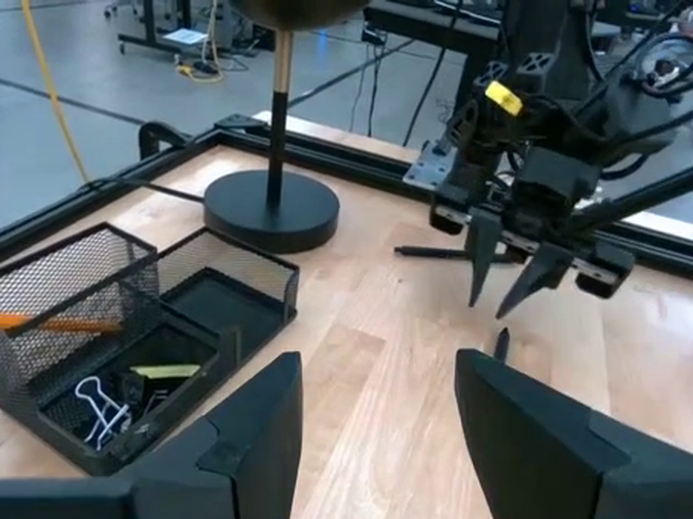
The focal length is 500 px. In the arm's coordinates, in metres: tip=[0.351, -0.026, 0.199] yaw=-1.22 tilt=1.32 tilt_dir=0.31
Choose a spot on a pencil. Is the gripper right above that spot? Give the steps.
Pencil: pixel (6, 321)
Going straight down, the gripper lands: below the picture
Gap right in the picture ≈ -0.163 m
Gap up in the picture ≈ 0.118 m
Picture right, in the arm's axes = (cos(yaw), sin(yaw)) = (cos(-1.22), sin(-1.22)) = (0.344, -0.939)
Picture up, in the arm's axes = (-sin(yaw), cos(yaw)) = (0.939, 0.344)
Move = gap right × picture right + gap up × picture up = -0.163 × (0.344, -0.939) + 0.118 × (0.939, 0.344) = (0.055, 0.194) m
New position = tip + move = (0.351, -0.026) + (0.055, 0.194) = (0.406, 0.168) m
Length of the move = √(0.055² + 0.194²) = 0.202 m
Lined up (within 0.02 m)? 0.202 ≥ 0.02, so no
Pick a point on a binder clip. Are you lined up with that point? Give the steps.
Binder clip: pixel (101, 405)
Going straight down, the gripper lands: below the picture
Gap right in the picture ≈ -0.127 m
Gap up in the picture ≈ 0.133 m
Picture right, in the arm's axes = (cos(yaw), sin(yaw)) = (cos(-1.22), sin(-1.22)) = (0.344, -0.939)
Picture up, in the arm's axes = (-sin(yaw), cos(yaw)) = (0.939, 0.344)
Move = gap right × picture right + gap up × picture up = -0.127 × (0.344, -0.939) + 0.133 × (0.939, 0.344) = (0.081, 0.165) m
New position = tip + move = (0.351, -0.026) + (0.081, 0.165) = (0.432, 0.139) m
Length of the move = √(0.081² + 0.165²) = 0.184 m
Lined up (within 0.02 m)? 0.184 ≥ 0.02, so no
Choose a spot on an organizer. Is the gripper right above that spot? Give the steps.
Organizer: pixel (113, 344)
Going straight down, the gripper lands: below the picture
Gap right in the picture ≈ -0.136 m
Gap up in the picture ≈ 0.182 m
Picture right, in the arm's axes = (cos(yaw), sin(yaw)) = (cos(-1.22), sin(-1.22)) = (0.344, -0.939)
Picture up, in the arm's axes = (-sin(yaw), cos(yaw)) = (0.939, 0.344)
Move = gap right × picture right + gap up × picture up = -0.136 × (0.344, -0.939) + 0.182 × (0.939, 0.344) = (0.124, 0.190) m
New position = tip + move = (0.351, -0.026) + (0.124, 0.190) = (0.475, 0.164) m
Length of the move = √(0.124² + 0.190²) = 0.227 m
Lined up (within 0.02 m)? 0.227 ≥ 0.02, so no
